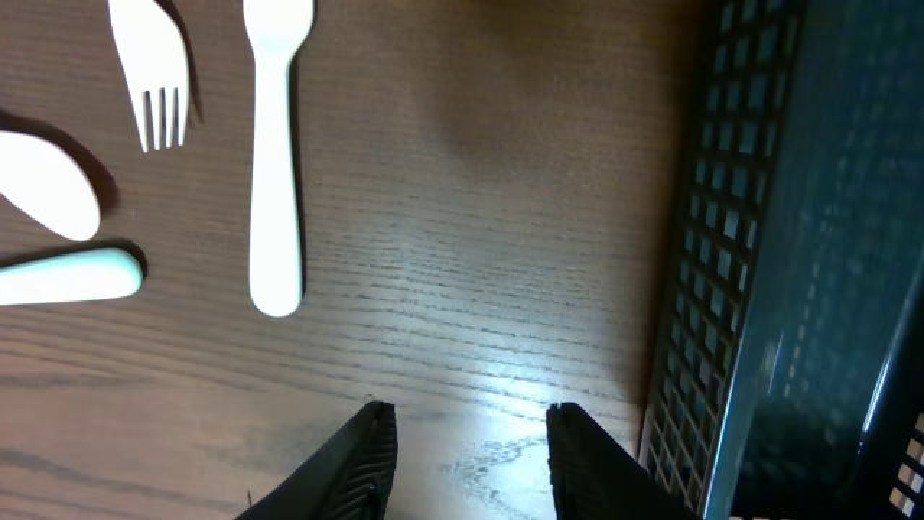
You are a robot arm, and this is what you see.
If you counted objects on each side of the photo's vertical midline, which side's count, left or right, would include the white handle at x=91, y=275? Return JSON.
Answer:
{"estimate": "left"}
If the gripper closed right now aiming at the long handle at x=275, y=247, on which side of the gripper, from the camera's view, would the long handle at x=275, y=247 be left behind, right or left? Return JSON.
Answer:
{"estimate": "left"}
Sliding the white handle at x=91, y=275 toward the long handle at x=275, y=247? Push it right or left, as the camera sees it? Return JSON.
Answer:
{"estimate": "right"}
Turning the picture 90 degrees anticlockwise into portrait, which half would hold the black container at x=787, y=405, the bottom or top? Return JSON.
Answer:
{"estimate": "top"}
